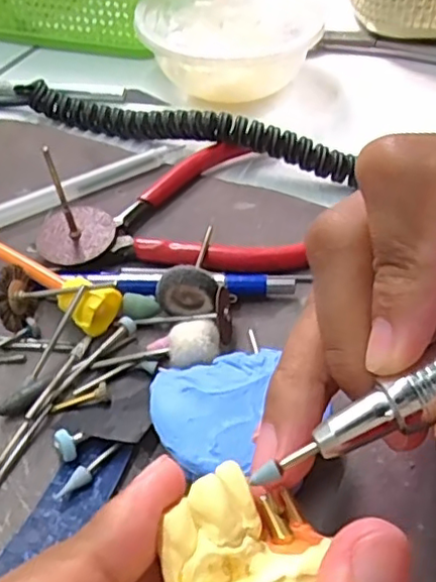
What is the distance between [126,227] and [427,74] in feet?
0.731

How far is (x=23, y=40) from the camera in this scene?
0.400 metres

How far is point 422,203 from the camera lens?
122 millimetres

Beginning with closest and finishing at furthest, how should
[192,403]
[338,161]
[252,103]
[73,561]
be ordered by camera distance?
[73,561]
[192,403]
[338,161]
[252,103]

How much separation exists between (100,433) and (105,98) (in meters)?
0.216

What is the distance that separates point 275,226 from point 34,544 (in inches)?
6.15

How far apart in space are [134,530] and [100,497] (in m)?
0.083

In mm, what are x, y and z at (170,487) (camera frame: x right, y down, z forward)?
(-9, 38, 125)

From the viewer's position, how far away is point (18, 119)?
340 mm

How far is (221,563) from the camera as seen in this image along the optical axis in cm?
11.7

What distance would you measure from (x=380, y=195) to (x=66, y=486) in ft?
0.425

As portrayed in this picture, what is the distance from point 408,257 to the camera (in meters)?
0.125

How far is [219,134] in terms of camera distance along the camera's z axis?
0.299m

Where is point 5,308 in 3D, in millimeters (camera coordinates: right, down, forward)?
(-75, 6, 227)

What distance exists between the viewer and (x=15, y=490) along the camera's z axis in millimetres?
199

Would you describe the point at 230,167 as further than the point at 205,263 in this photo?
Yes

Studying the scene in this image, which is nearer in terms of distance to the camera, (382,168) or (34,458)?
(382,168)

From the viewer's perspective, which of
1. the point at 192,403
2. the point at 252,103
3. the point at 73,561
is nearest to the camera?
the point at 73,561

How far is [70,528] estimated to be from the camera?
7.45 inches

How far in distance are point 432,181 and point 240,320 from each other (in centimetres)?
13.0

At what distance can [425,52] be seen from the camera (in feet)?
1.250

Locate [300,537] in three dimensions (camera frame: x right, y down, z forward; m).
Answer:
(0.017, 0.049, 0.130)

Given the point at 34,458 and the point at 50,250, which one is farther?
the point at 50,250
